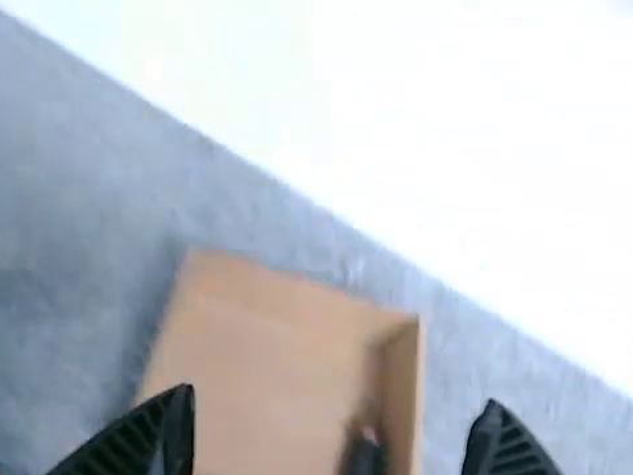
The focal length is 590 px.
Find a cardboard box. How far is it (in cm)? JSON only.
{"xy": [289, 360], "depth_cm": 39.6}
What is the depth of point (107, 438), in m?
0.11
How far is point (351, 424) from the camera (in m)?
0.38
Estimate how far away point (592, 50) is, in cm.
29.2
